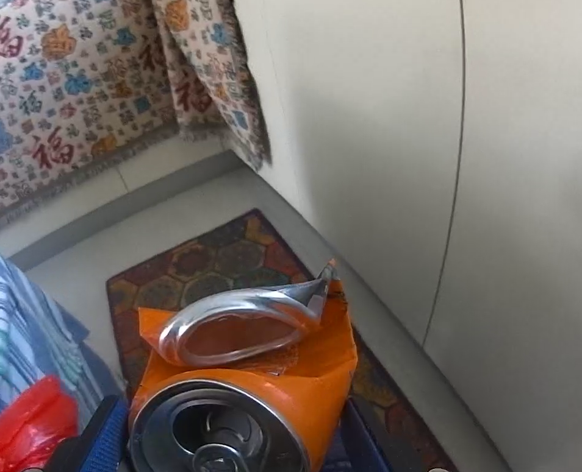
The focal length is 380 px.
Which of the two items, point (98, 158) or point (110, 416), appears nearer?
point (110, 416)

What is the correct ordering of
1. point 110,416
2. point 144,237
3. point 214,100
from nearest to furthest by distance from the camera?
point 110,416 → point 214,100 → point 144,237

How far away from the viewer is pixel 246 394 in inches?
3.62

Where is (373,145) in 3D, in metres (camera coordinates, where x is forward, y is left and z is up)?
(0.484, -0.111, 0.121)

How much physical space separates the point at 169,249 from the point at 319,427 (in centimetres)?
95.5

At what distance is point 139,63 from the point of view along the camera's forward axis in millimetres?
877

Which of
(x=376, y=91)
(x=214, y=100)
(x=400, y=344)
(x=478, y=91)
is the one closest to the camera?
(x=478, y=91)

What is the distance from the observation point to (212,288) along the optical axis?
0.859 meters

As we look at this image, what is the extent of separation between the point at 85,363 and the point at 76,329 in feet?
0.191

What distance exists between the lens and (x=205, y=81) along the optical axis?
83.8 cm

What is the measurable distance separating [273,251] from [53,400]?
80.3 centimetres

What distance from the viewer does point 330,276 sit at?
13.6 centimetres

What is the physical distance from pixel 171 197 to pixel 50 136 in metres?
0.443

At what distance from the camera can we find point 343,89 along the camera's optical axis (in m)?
0.484

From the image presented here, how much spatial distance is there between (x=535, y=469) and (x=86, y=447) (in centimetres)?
52.2

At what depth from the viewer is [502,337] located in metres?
0.375

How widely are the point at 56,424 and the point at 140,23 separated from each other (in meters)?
0.989

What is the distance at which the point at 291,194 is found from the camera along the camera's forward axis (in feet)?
2.805

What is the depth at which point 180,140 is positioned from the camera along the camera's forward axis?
1.077 metres

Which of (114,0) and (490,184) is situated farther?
(114,0)

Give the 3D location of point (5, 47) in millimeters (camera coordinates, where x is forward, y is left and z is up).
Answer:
(655, 663, 521)

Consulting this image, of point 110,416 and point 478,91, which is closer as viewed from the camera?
point 110,416

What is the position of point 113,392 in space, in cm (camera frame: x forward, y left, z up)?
(56.4, 30.8, -26.9)
